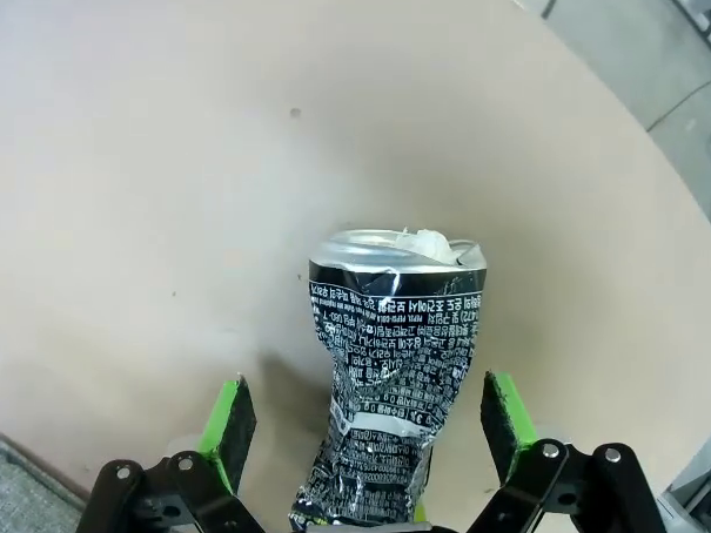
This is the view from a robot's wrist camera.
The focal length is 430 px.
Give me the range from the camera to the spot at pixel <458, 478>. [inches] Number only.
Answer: 7
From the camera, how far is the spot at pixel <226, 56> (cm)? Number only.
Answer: 14
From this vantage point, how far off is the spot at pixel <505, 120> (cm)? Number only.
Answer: 15
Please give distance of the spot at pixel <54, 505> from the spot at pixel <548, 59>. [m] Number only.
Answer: 0.32
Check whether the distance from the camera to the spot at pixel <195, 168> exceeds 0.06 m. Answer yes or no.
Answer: Yes.
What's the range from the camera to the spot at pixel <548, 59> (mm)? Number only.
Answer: 145
